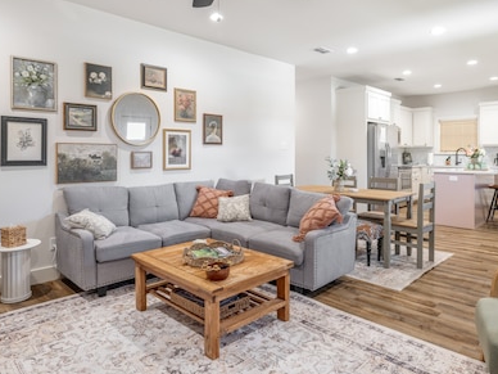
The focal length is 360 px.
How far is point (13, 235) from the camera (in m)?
3.08
